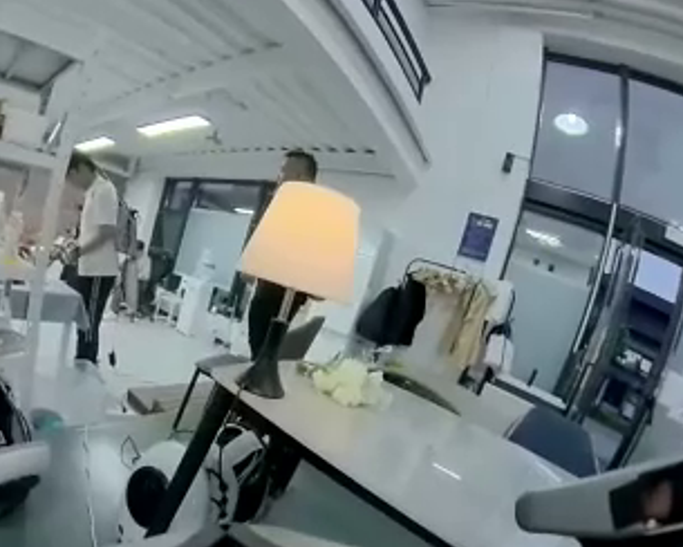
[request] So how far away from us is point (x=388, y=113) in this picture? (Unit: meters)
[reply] The camera is 2.993 meters from point (x=388, y=113).
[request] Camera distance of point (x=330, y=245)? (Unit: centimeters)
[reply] Looks like 55.9 centimeters.
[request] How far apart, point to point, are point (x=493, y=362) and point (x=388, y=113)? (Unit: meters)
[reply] Close to 2.226 meters.
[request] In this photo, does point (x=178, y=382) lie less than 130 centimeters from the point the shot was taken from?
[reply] No.
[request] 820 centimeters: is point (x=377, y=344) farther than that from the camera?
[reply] No.
